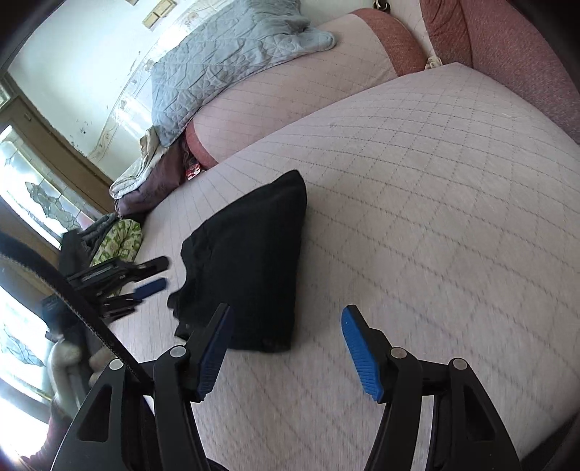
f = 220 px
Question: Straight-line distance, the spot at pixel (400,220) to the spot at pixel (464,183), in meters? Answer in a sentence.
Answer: The straight-line distance between the spot at pixel (400,220) and the spot at pixel (464,183) is 0.082 meters.

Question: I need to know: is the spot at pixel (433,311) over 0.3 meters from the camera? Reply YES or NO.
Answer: NO

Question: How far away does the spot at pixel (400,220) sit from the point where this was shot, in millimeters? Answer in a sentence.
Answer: The distance between the lens and the spot at pixel (400,220) is 185 millimeters.

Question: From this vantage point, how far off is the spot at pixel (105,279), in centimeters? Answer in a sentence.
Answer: In camera coordinates, the spot at pixel (105,279) has a depth of 15.5 centimeters.

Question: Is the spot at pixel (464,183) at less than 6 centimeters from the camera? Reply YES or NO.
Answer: NO

